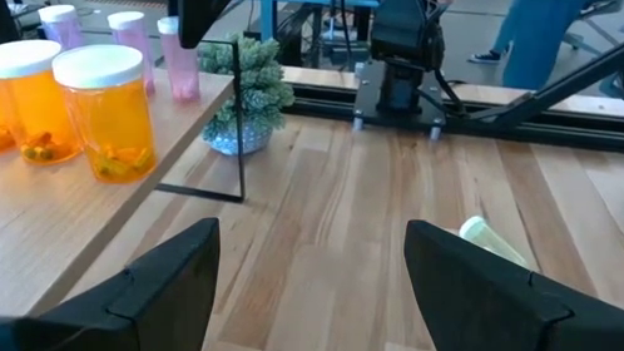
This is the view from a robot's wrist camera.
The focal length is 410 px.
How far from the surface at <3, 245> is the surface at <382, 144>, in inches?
That's roughly 17.7 inches.
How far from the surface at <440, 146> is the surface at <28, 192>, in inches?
That's roughly 18.8 inches.
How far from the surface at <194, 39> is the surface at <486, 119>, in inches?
That's roughly 16.9 inches.
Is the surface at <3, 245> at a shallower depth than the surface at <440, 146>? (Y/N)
Y
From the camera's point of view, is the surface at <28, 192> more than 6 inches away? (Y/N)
Y
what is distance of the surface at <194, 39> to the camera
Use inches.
Depth: 11.4 inches.
